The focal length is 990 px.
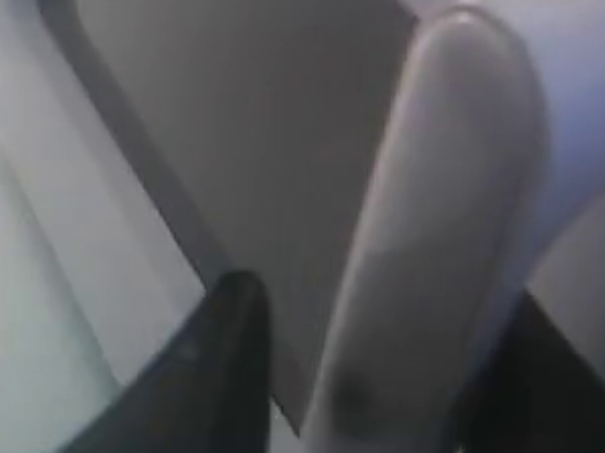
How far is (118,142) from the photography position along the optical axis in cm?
29.3

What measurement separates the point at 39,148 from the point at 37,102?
0.015 m

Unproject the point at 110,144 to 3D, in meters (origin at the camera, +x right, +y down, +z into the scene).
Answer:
(-0.056, -0.024, 0.294)

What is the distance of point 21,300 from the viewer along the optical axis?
13.60 inches

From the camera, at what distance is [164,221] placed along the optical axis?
0.274 meters

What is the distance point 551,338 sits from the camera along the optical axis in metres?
0.100

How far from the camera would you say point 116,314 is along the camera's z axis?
28.4 centimetres

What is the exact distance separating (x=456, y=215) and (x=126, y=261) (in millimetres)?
198

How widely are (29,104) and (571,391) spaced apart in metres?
0.263

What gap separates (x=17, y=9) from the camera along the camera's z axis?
0.343m

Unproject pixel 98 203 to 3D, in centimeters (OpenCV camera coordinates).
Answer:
(-5.8, -0.7, 28.8)

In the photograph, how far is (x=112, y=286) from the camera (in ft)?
0.935

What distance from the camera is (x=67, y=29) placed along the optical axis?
0.320 meters

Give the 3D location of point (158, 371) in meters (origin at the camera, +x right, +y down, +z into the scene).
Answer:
(-0.013, 0.013, 0.094)

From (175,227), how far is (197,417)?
18.5 cm

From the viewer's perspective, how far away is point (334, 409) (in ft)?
0.354

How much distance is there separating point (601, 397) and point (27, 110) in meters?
0.266
